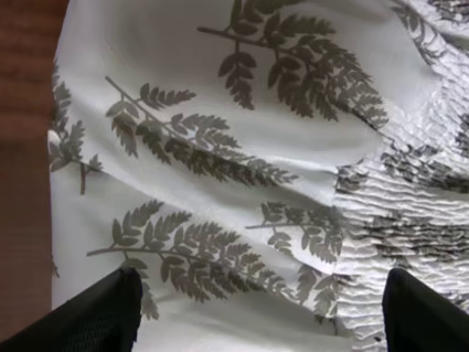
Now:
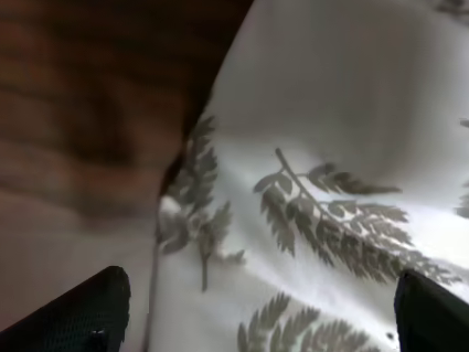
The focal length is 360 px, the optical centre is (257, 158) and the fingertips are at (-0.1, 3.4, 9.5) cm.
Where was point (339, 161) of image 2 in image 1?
[153, 80]
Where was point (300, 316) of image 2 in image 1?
[171, 217]
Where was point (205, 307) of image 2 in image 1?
[84, 205]
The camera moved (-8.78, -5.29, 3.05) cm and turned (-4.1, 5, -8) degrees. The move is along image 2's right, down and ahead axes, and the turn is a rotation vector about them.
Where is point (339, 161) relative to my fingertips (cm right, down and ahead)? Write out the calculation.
Same point in image 1: (153, 80)
Lens distortion: small
Corrected for the turn = (153, 80) rotated by (4.1, -5, 8) degrees = (130, 33)
Parallax in x = 130 - 339 = -209 px
Pixels from centre = 130 - 257 = -127 px
Depth = (focal length * move right - pixels from centre * move ahead) / parallax = (360 * (-8.78) - (-127) * 3.05) / (-209) = (-3160.8 - (-387.35)) / (-209) = -2773.45 / (-209) = 13.3 cm
Right of the camera = (x - centre x) * depth / focal length = (339 - 257) * 13.3 / 360 = 3.0 cm
Down from the camera = (y - centre y) * depth / focal length = (161 - 158) * 13.3 / 360 = 0.1 cm
Offset = (right, down, depth) - fingertips = (3.0, 0.1, 13.3) - (-0.1, 3.4, 9.5) = (3.1, -3.3, 3.8) cm
Between the fingers? no
